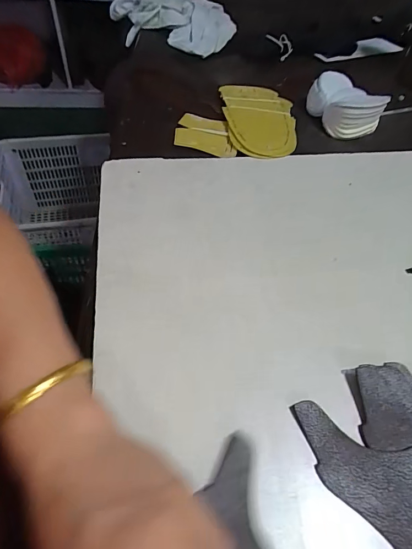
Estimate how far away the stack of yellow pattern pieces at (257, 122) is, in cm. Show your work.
Edge pixels: (226, 120), (296, 121)
Real size ~ 9.9 cm
Apparent size = sqrt((296 - 226)**2 + (121 - 120)**2) = 70 px
Focal length ~ 360 px
Distance = focal length * real size / apparent size = 360 * 9.9 / 70 = 50.9 cm
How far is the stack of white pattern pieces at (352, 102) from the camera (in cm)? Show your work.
Edge pixels: (308, 91), (378, 125)
Real size ~ 11.5 cm
Apparent size = sqrt((378 - 308)**2 + (125 - 91)**2) = 78 px
Distance = focal length * real size / apparent size = 360 * 11.5 / 78 = 53.1 cm
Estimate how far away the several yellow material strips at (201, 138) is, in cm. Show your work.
Edge pixels: (174, 133), (237, 151)
Real size ~ 8.7 cm
Apparent size = sqrt((237 - 174)**2 + (151 - 133)**2) = 66 px
Distance = focal length * real size / apparent size = 360 * 8.7 / 66 = 47.5 cm
